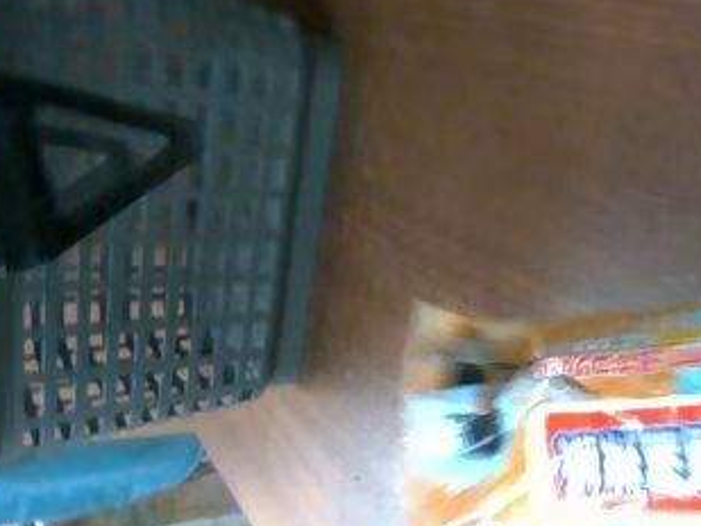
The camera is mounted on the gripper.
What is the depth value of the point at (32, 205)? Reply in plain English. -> The depth is 25.6 cm.
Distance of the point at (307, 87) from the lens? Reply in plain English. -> Maybe 61.3 cm.
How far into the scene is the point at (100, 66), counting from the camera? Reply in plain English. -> Roughly 52.0 cm from the viewpoint.
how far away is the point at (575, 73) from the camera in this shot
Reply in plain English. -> That's 40.1 cm.
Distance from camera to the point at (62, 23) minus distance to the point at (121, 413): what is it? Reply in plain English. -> That's about -10.4 cm.
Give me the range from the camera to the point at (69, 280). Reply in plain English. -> About 55.0 cm from the camera.
